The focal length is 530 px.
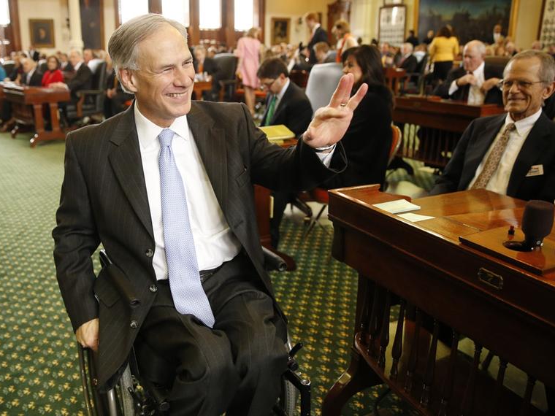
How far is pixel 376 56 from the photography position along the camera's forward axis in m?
3.45

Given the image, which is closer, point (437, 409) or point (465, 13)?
point (437, 409)

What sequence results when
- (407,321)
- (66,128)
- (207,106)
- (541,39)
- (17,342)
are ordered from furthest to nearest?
(541,39), (66,128), (17,342), (407,321), (207,106)

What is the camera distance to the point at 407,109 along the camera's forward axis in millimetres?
5317

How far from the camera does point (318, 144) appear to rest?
154 cm

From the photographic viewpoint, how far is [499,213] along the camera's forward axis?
1716mm

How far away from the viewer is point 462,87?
5.45 meters

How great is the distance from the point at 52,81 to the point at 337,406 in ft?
28.4

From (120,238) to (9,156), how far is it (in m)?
6.39

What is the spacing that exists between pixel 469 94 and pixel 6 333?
4.66m

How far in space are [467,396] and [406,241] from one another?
0.47m

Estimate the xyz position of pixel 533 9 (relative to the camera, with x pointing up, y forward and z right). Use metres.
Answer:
(5.27, 13.93, 6.78)

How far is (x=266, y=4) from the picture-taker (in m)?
21.0

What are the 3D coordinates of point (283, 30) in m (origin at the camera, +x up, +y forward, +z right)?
(7.21, 21.42, 0.25)

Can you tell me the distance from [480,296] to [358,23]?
1835cm

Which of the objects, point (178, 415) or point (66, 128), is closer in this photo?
point (178, 415)

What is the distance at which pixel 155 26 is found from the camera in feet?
5.02

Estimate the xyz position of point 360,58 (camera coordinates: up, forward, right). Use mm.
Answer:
(972, 3435, 540)

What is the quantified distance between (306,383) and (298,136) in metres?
2.57

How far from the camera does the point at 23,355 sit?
8.09 ft

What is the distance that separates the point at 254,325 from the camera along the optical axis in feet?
4.94

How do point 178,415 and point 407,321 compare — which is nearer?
point 178,415

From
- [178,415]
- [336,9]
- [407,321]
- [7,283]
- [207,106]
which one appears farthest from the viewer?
[336,9]
